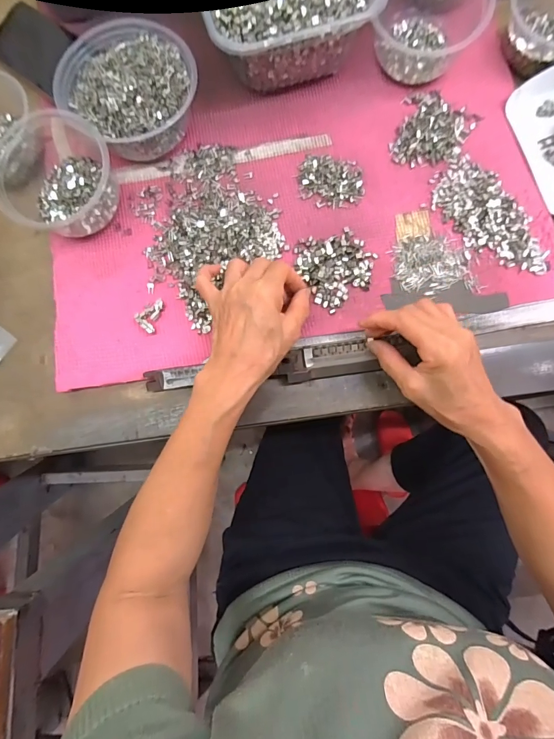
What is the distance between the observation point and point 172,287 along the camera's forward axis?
38.9cm

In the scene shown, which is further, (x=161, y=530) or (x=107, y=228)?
(x=107, y=228)

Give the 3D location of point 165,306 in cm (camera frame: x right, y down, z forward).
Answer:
(-11.4, -6.5, 38.5)

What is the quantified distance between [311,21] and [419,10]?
0.162m

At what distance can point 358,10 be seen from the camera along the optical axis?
36.3cm

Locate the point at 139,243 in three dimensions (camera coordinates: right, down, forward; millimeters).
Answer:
(-146, -134, 398)

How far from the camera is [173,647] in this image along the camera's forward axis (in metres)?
0.273

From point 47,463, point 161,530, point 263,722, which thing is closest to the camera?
point 263,722

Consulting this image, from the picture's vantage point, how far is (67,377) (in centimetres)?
37.8

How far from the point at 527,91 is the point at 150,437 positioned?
0.531 metres

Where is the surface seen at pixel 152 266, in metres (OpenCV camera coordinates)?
(-0.130, -0.108, 0.393)

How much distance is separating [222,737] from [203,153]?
1.602 feet

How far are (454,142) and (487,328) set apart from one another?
20.4 cm

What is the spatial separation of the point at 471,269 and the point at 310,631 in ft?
1.173

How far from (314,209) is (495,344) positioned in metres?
0.233

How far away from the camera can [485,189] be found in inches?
15.17

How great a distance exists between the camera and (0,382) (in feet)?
1.259

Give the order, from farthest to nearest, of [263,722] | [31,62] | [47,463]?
1. [47,463]
2. [31,62]
3. [263,722]

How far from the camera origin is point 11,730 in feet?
1.270

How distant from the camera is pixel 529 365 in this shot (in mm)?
370

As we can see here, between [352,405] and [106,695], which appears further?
[352,405]

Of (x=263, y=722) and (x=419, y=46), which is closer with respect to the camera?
(x=263, y=722)

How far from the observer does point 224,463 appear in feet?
3.469
